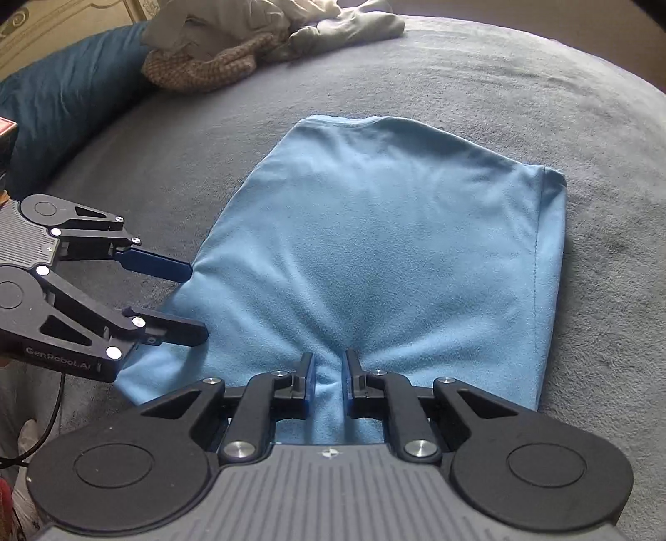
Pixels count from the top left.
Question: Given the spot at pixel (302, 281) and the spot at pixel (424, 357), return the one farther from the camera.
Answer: spot at pixel (302, 281)

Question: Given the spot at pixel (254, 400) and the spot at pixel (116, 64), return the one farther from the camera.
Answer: spot at pixel (116, 64)

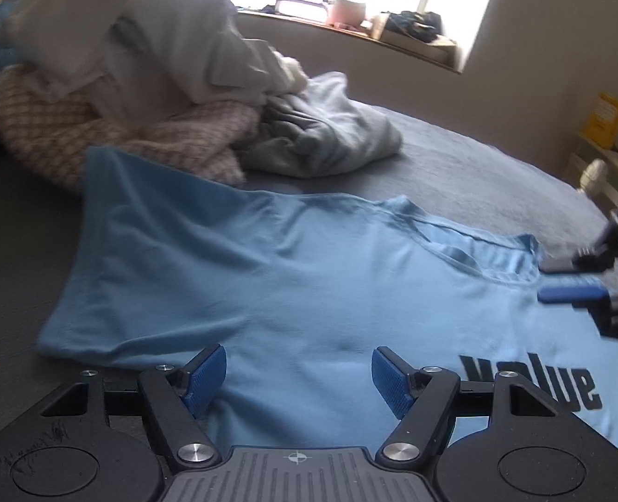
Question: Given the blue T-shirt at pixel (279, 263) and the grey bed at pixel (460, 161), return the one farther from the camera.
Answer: grey bed

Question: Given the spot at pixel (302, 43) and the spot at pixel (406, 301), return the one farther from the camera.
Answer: spot at pixel (302, 43)

